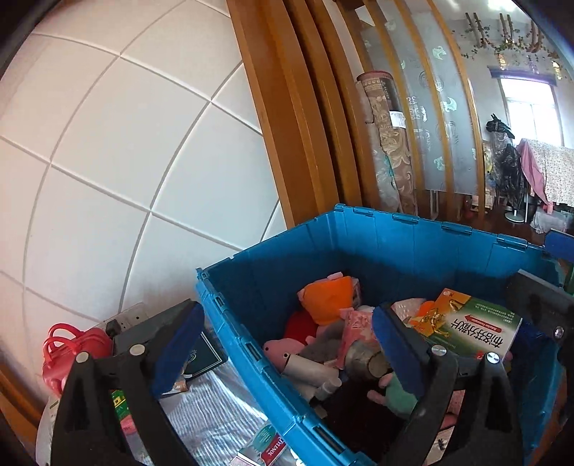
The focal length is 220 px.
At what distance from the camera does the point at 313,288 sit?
0.481 meters

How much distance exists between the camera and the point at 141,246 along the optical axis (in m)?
0.583

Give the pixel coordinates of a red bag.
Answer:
(72, 348)

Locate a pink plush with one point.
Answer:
(283, 350)

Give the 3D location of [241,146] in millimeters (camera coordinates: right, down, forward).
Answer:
(-155, -335, 711)

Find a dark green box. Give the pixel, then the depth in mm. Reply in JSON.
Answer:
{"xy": [205, 355], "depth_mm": 502}

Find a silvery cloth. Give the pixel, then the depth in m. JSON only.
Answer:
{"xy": [212, 412], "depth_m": 0.388}

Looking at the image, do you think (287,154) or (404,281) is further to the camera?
(287,154)

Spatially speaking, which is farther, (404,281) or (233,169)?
(233,169)

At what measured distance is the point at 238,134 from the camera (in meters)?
0.695

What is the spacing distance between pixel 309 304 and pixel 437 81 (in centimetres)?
133.0

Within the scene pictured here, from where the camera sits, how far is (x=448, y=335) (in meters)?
0.201

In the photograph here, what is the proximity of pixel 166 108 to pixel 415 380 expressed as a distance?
0.798 metres

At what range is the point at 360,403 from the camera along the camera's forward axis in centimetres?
24.2

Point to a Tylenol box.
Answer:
[269,446]

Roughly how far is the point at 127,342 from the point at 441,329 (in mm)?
654

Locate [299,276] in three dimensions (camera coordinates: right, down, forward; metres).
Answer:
(0.036, 0.086, 0.551)

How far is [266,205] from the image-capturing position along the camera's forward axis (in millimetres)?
815

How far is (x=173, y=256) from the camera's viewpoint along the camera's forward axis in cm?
65.1

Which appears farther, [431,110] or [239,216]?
[431,110]

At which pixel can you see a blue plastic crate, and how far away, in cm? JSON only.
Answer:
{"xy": [377, 244], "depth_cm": 48.7}

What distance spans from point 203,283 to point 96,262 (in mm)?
468

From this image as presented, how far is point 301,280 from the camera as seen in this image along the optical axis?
0.556 metres
